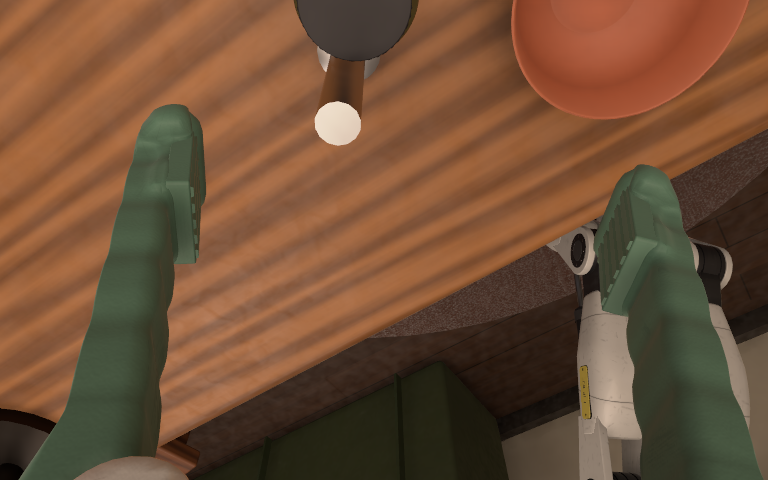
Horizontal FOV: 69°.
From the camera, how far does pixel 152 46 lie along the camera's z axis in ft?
1.722

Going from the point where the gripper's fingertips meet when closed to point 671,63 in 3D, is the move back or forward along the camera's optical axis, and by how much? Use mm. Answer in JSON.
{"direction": "forward", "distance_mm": 304}

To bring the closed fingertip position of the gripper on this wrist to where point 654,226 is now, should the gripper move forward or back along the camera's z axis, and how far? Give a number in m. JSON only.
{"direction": "back", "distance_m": 0.031}

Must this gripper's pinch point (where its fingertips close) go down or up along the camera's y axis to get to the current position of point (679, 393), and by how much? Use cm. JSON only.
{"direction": "down", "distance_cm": 4.7}

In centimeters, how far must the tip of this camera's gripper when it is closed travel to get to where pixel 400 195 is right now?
44.3

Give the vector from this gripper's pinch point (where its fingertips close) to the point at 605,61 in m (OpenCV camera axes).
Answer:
(0.197, -0.146, 0.337)

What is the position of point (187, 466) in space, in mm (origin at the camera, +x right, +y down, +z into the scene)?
(-539, 621, 1524)

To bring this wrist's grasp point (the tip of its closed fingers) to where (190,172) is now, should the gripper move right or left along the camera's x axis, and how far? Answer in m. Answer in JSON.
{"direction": "left", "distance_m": 0.056}

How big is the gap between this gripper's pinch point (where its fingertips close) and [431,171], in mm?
432

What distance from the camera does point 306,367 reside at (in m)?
0.774

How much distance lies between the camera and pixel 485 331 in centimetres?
189.7

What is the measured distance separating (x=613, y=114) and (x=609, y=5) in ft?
0.355

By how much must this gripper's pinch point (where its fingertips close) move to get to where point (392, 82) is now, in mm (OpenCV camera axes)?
(1, -136, 370)

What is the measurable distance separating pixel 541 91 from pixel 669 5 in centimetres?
14.7

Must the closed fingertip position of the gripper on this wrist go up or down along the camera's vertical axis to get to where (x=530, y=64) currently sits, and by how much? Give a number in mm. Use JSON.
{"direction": "up", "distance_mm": 132}

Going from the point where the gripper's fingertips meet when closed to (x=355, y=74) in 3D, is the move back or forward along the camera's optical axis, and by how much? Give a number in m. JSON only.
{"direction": "forward", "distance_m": 0.254}

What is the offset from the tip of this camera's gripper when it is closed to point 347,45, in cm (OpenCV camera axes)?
(-3.4, -12.4, 23.3)

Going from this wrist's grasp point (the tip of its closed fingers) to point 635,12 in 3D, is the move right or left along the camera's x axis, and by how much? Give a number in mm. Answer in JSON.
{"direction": "right", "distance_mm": 219}

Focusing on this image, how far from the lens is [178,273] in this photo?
67.7 cm

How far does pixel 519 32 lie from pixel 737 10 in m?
0.164
